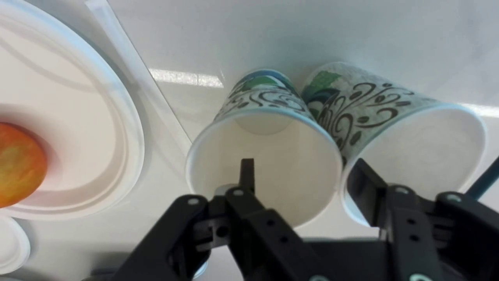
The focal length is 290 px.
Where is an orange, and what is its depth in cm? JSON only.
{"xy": [19, 165], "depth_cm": 24.0}
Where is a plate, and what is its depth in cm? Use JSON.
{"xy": [134, 150], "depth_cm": 26.5}
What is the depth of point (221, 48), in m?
0.23
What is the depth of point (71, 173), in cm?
29.2
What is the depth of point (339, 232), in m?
0.36
